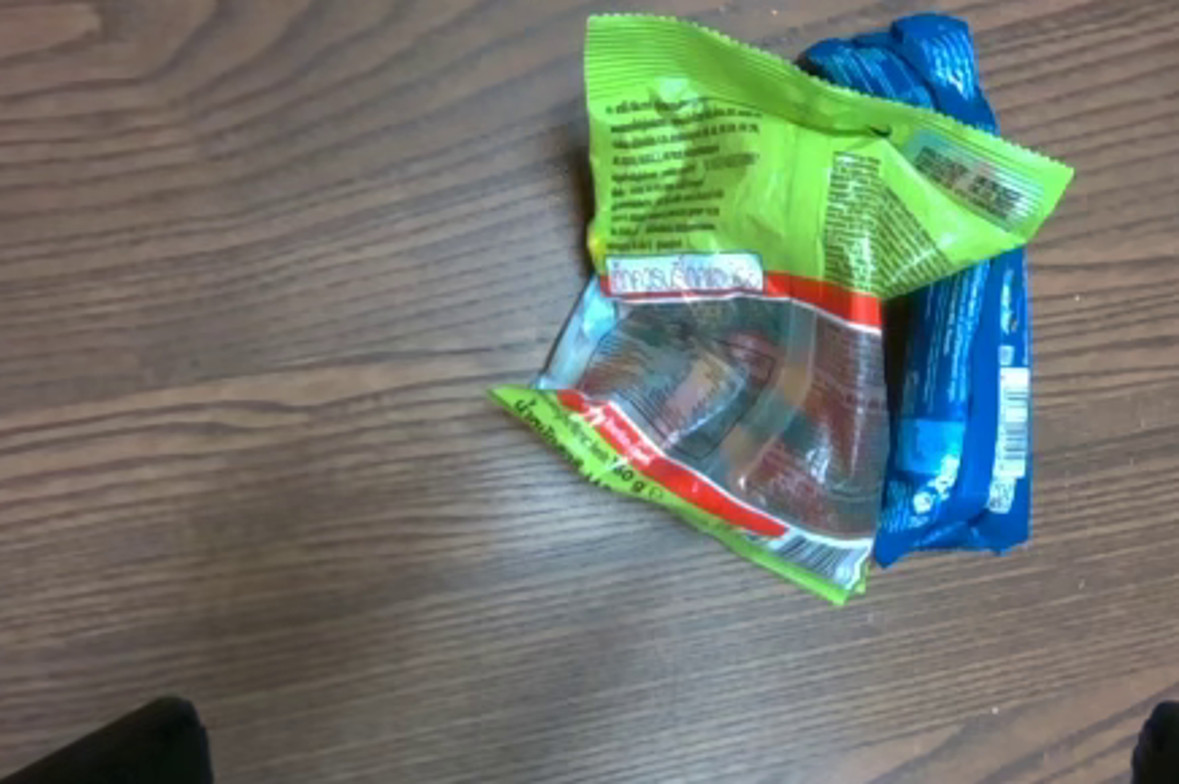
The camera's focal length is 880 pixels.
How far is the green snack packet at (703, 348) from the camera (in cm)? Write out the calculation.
True size ≈ 12.8 cm
Edges: (631, 492), (836, 87)
Apparent size = √((836 − 631)² + (492 − 87)²) = 454 px
Depth = focal length × true size ÷ apparent size = 880 × 12.8 ÷ 454 = 24.8 cm
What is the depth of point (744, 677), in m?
0.300
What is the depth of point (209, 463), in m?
0.272
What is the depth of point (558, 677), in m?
0.289
